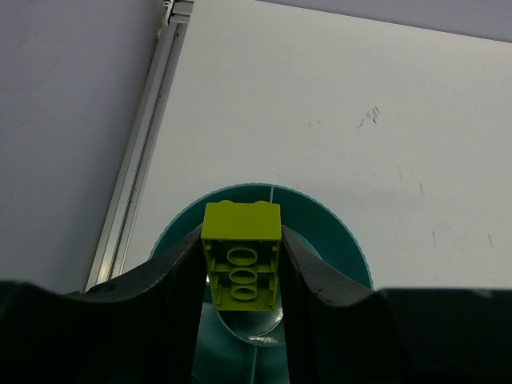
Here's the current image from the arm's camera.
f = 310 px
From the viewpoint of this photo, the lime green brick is 12 cm away.
